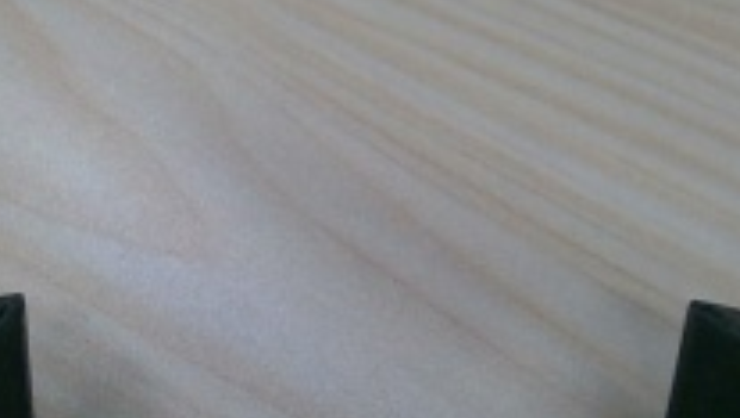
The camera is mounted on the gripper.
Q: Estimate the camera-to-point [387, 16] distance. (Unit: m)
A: 0.146
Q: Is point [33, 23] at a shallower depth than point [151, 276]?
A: no
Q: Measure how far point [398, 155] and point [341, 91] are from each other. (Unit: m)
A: 0.016
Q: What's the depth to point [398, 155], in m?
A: 0.129
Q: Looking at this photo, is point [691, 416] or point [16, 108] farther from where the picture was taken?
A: point [16, 108]
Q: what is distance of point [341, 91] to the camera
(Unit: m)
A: 0.135
